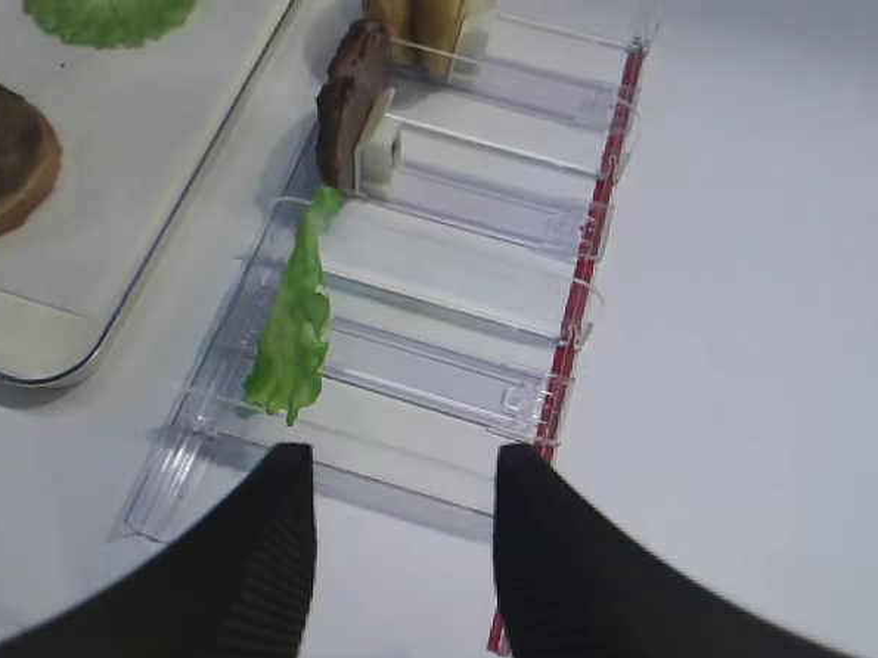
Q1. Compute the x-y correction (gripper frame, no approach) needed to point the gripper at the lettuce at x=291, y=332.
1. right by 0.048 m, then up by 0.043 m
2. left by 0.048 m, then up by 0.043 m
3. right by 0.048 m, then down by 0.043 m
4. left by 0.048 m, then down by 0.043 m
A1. 4. left by 0.048 m, then down by 0.043 m

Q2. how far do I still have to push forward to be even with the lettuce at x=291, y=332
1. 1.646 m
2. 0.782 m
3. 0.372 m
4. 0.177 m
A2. 4. 0.177 m

